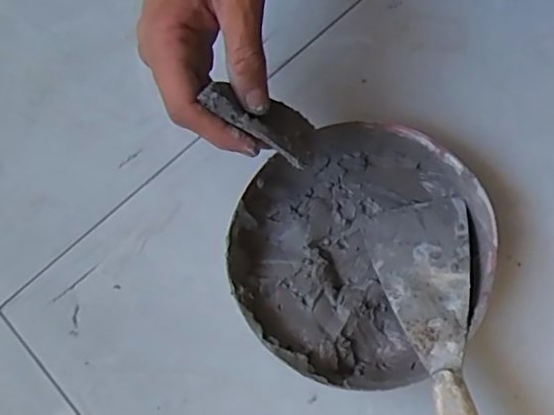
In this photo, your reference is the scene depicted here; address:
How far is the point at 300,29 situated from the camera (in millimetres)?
451

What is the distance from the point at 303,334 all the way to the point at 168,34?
20.2 cm

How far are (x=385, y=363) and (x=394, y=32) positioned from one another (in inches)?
9.93

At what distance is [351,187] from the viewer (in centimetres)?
40.9

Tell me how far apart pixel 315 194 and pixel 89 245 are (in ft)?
0.553

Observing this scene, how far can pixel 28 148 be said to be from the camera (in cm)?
44.1

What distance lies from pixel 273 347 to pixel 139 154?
18.3cm

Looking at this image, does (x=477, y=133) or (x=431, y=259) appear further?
(x=477, y=133)

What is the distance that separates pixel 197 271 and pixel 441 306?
0.562 ft

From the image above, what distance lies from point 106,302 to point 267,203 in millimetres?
133

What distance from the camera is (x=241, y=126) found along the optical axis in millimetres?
310

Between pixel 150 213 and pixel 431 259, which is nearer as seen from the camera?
pixel 431 259

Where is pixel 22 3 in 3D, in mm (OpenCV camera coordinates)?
(-209, -168, 475)

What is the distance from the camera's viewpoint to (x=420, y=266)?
14.67 inches

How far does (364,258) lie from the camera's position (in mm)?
397

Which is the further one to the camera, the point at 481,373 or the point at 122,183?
the point at 122,183

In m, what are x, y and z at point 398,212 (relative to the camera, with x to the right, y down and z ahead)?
(0.085, 0.004, 0.397)

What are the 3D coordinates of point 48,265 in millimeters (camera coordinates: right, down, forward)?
(-164, 42, 417)

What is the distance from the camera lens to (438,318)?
35.3 cm

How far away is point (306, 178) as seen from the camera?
41.1 cm

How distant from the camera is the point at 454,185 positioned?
386 millimetres
